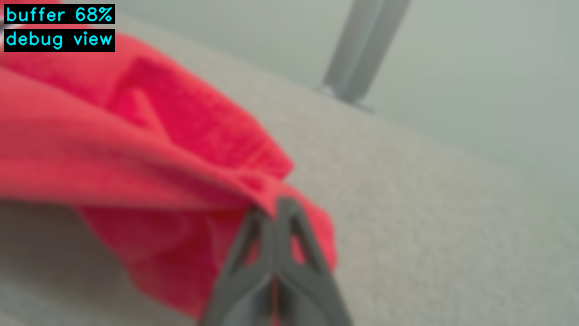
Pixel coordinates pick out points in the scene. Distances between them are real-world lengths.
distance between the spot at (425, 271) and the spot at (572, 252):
5.6 inches
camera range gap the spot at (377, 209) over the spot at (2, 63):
3.8 inches
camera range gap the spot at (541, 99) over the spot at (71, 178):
19.7 inches
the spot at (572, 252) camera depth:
12.0 inches
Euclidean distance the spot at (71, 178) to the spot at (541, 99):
26.2 inches
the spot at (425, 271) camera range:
9.3 inches
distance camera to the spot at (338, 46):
25.8 inches
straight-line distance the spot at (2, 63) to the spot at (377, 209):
8.4 inches
